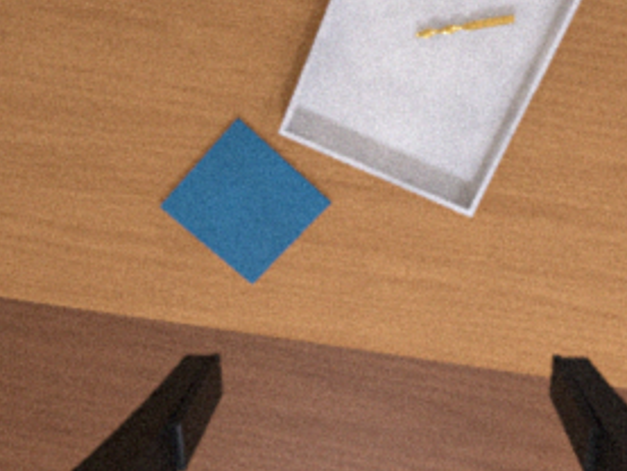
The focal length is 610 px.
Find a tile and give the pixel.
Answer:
[245,202]

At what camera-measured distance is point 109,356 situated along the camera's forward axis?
20.14 inches

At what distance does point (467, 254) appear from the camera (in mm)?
454

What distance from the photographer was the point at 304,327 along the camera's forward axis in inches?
19.10

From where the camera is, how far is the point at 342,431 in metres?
0.51

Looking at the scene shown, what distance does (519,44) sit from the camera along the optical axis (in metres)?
0.40

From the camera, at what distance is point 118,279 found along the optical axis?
0.49m

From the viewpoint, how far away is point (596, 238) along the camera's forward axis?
0.44 m
